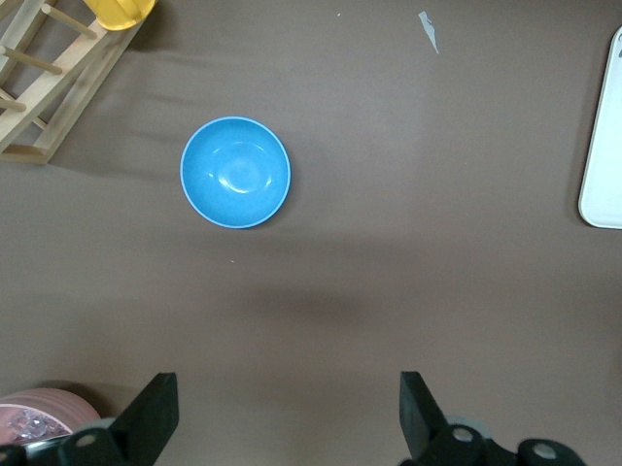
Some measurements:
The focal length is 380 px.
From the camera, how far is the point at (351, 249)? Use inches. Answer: 20.8 inches
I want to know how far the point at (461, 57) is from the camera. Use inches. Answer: 19.0 inches
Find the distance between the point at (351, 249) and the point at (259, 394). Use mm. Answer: 264 millimeters
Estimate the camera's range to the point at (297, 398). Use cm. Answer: 56.8 centimeters
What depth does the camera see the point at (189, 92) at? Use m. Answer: 0.497 meters
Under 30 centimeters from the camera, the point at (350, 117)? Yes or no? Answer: no
